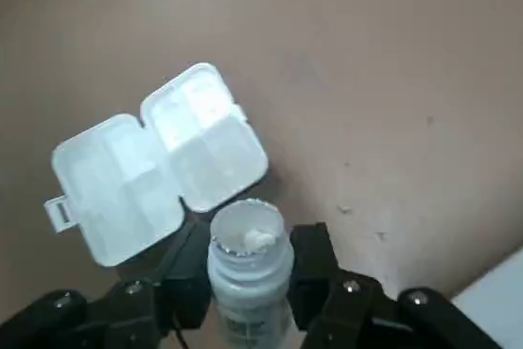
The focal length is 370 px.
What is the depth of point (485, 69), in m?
0.306
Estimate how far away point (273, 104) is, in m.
0.315
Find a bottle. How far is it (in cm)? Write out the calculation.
Location: (250, 263)
Edge pixels: (208, 274), (289, 274)
Apparent size = 289 - 208 = 81 px
Real size ≈ 2.6 cm
Distance from the camera = focal length * real size / apparent size = 370 * 2.6 / 81 = 11.9 cm
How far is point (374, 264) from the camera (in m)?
0.284
